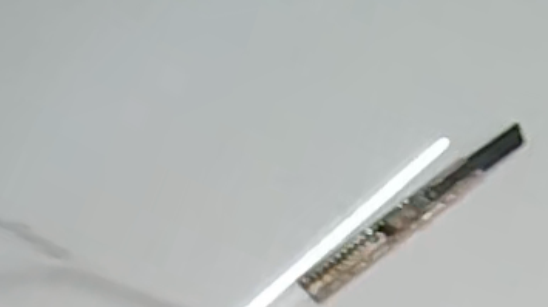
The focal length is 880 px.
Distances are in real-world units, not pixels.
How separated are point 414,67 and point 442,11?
4.8cm

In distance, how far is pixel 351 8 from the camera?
26.46 inches

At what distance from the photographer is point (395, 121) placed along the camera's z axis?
0.649 meters

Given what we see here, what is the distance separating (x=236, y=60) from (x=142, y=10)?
0.080 m

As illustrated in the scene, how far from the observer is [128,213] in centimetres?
62.0

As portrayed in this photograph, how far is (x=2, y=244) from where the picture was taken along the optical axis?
1.968 ft

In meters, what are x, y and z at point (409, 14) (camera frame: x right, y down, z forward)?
(0.103, -0.105, 0.665)

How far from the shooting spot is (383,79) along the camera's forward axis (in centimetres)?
65.7

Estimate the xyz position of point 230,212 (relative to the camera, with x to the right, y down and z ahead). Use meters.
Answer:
(-0.029, 0.041, 0.622)

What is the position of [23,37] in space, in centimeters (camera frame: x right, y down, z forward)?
(-17.6, -8.2, 67.1)

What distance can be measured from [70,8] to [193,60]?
0.323 ft

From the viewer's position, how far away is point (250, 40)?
26.35 inches

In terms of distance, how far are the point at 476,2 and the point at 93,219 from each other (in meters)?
0.319

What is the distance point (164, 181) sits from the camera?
63.3cm

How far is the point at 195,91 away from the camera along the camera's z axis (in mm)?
656

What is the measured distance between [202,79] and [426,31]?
17.0 cm

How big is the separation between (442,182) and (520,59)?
14.0 centimetres

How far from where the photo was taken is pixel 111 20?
2.220 feet
